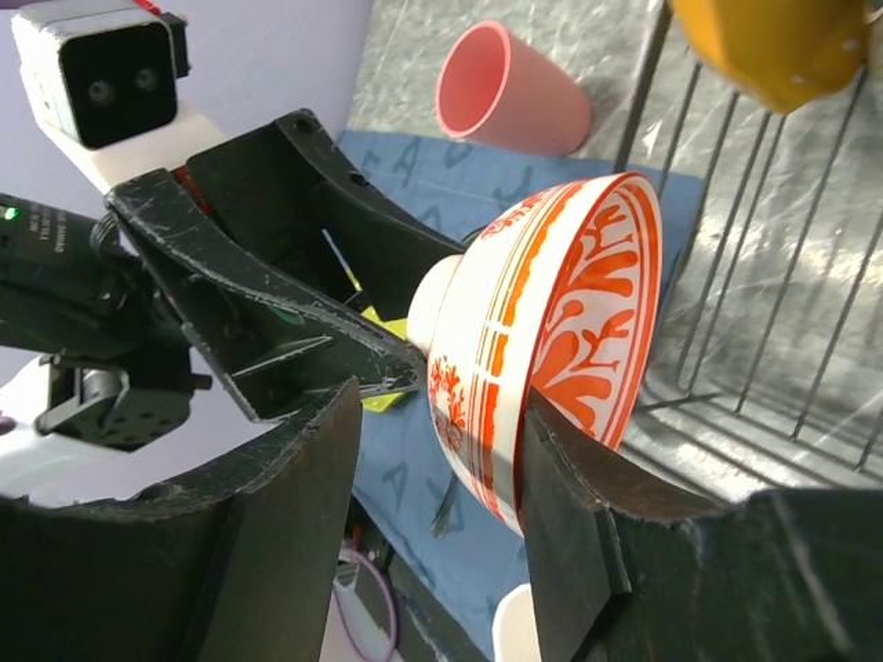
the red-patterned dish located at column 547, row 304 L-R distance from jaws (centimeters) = right by 2.7
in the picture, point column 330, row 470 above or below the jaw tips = below
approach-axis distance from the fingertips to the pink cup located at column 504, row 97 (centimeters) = 26.1
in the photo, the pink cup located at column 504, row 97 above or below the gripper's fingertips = above
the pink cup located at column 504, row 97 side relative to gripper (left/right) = right
